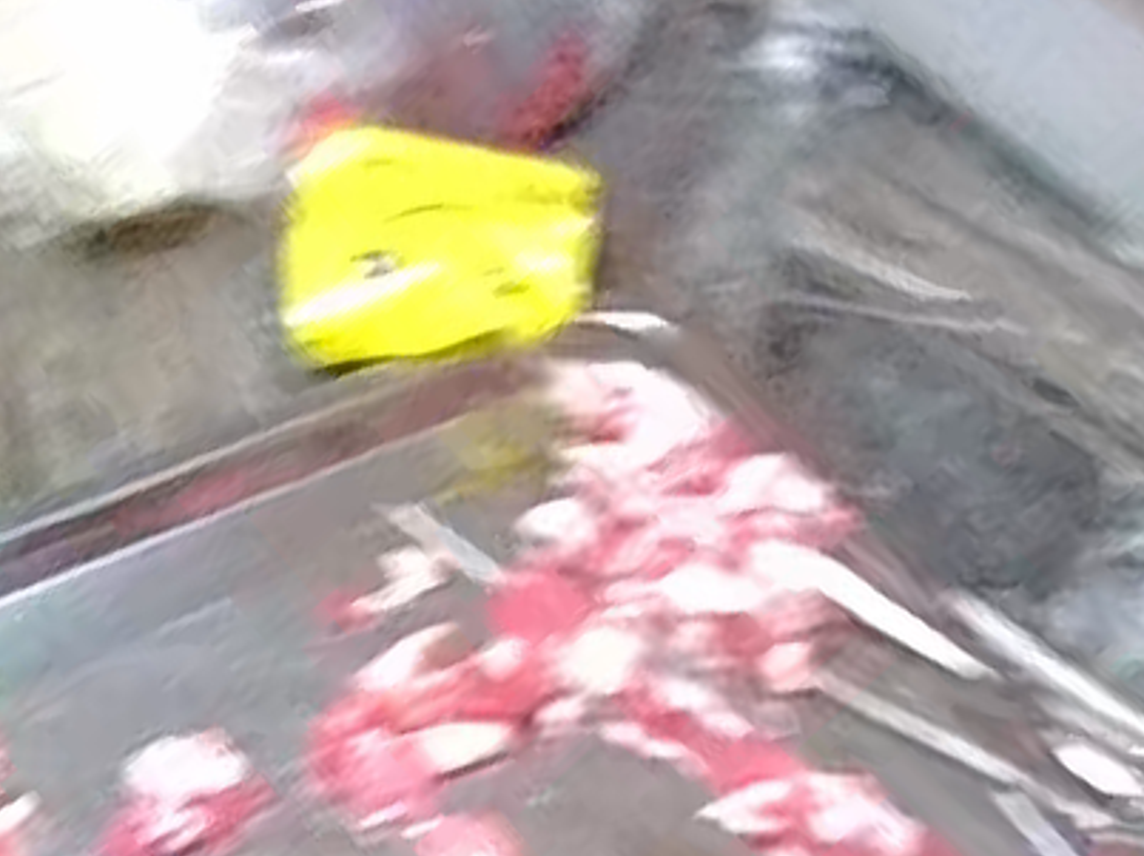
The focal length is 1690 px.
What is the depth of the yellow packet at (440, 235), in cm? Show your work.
Edge pixels: (276, 253), (600, 253)
Physical span ≈ 10.9 cm
Apparent span = 600 - 276 = 324 px
Depth = focal length × physical span / apparent span = 1690 × 10.9 / 324 = 56.9 cm
